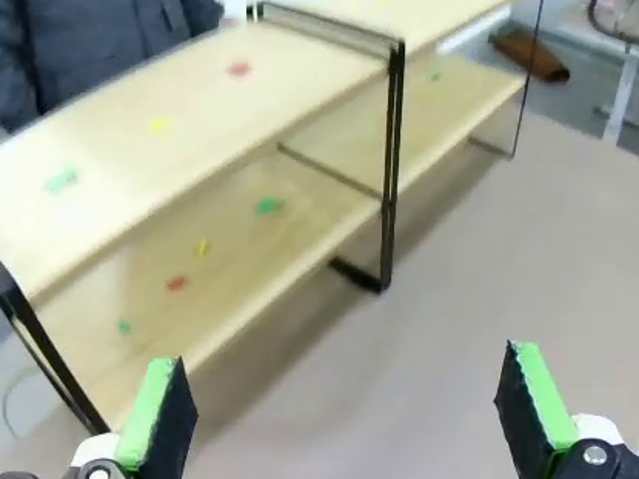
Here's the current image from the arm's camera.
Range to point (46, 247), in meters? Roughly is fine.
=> 0.35 meters.
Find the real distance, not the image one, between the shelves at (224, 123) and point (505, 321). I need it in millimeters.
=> 471 millimeters.
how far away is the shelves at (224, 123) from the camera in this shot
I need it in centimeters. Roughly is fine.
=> 45 centimeters.
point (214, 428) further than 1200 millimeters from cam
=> No.
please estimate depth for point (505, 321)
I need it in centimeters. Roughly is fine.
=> 72 centimeters.
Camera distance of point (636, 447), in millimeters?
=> 564 millimeters.
